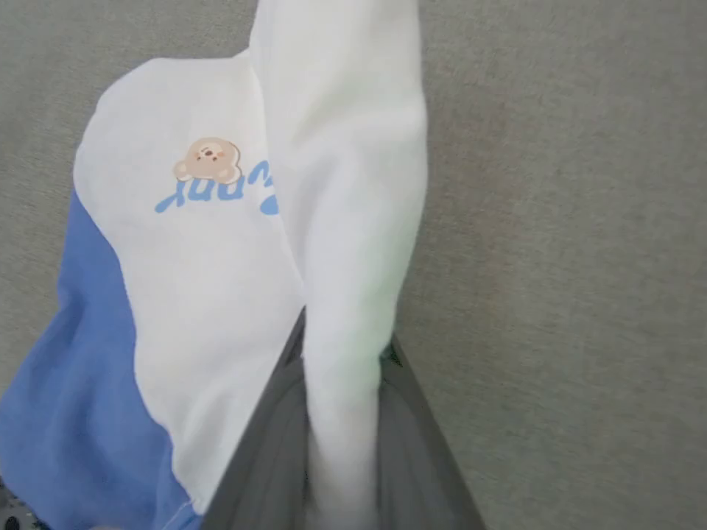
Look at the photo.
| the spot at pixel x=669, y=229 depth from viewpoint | 14.1 cm |
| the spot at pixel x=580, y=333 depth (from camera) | 13.9 cm |
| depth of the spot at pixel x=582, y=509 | 12.9 cm |
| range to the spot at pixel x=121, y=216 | 14.1 cm |
